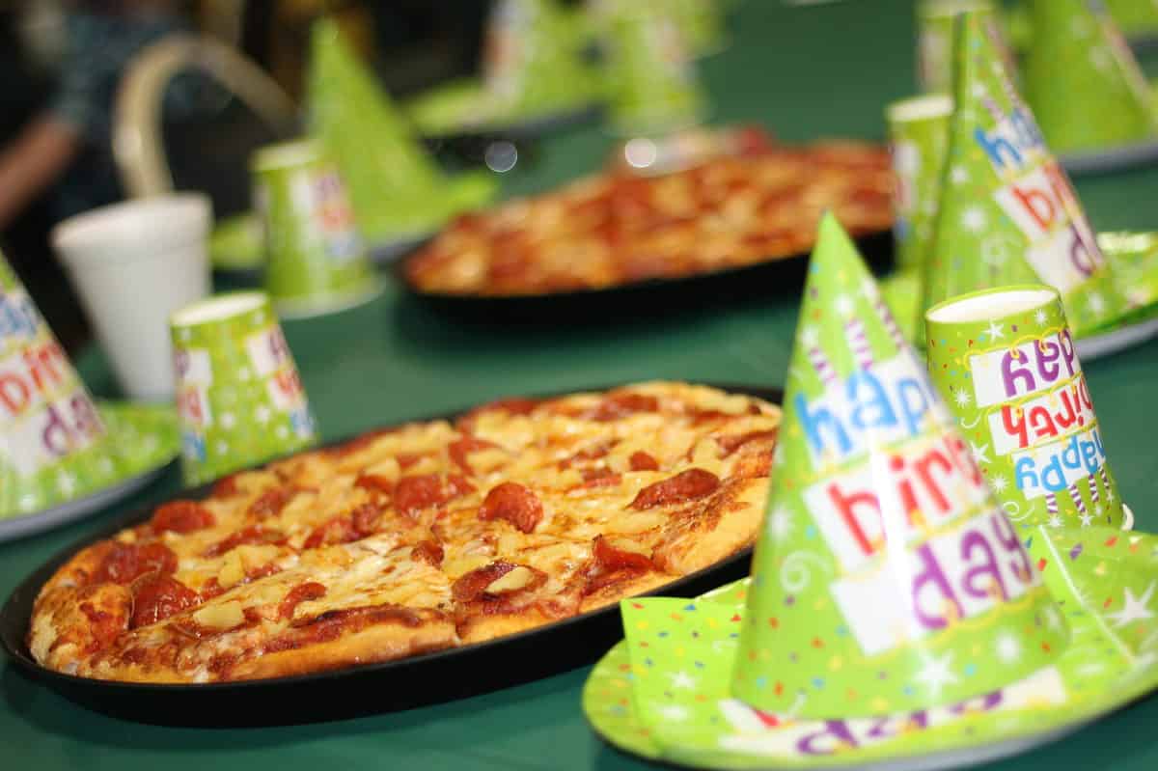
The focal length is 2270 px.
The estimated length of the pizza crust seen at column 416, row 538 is 12 inches.
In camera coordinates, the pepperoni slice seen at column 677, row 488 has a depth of 36 inches.
